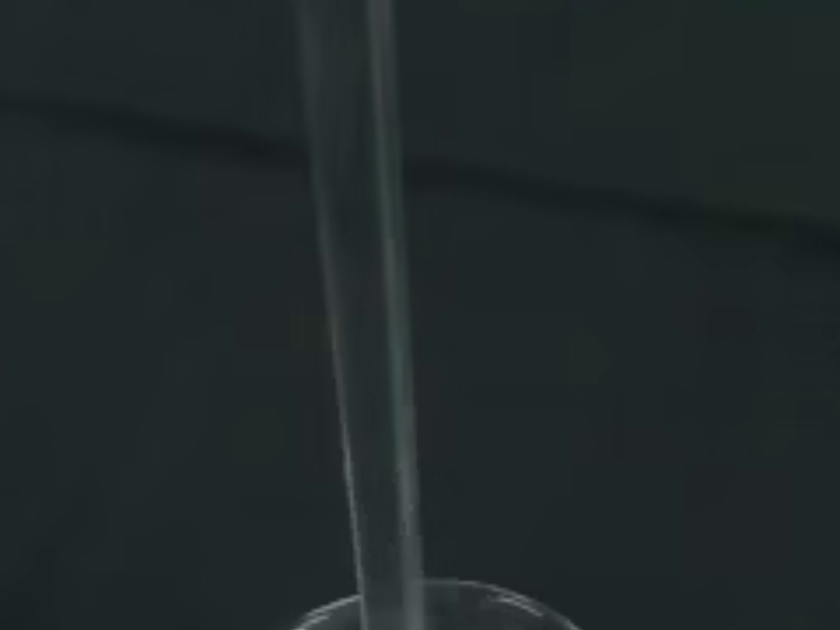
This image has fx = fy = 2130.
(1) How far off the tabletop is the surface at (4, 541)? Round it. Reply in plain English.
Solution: Its height is 0 centimeters.
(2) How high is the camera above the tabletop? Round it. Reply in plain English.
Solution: The camera is at 40 centimeters.
